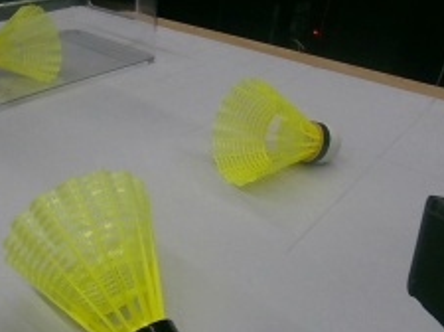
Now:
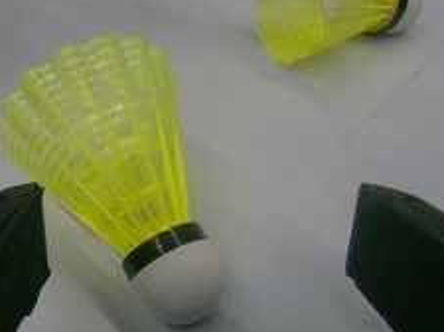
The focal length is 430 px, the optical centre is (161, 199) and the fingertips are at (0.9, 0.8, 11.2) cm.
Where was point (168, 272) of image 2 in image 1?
out of view
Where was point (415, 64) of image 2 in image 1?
[339, 188]
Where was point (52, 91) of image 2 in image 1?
[57, 212]
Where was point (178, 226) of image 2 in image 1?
[155, 322]
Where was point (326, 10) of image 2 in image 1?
[268, 144]
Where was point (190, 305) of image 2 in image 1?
out of view
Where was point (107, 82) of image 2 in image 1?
[101, 205]
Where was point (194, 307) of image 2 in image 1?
out of view
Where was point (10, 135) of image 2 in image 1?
[17, 245]
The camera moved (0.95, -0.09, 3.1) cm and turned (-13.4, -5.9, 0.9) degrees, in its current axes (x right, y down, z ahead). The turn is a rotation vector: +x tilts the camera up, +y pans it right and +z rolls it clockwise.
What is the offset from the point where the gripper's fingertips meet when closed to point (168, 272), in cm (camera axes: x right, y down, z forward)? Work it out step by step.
In image 1: out of view, so can't triangulate
Depth ≈ 11.5 cm
Right of the camera = (x - centre x) * depth / focal length = (168 - 161) * 11.5 / 430 = 0.2 cm
Down from the camera = (y - centre y) * depth / focal length = (272 - 199) * 11.5 / 430 = 2.0 cm
Offset = (right, down, depth) - fingertips = (0.2, 2.0, 11.5) - (0.9, 0.8, 11.2) = (-0.7, 1.2, 0.3) cm
Is that point where the fingertips would close? maybe
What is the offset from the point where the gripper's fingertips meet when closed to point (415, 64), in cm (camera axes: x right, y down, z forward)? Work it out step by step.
In image 1: (339, 188)
Lens distortion: small, but the point shifts too little to triangulate reliably
Depth ≈ 21.5 cm
Right of the camera = (x - centre x) * depth / focal length = (415 - 161) * 21.5 / 430 = 12.7 cm
Down from the camera = (y - centre y) * depth / focal length = (64 - 199) * 21.5 / 430 = -6.8 cm
Offset = (right, down, depth) - fingertips = (12.7, -6.8, 21.5) - (0.9, 0.8, 11.2) = (11.8, -7.6, 10.3) cm
Is that point where the fingertips would close? no
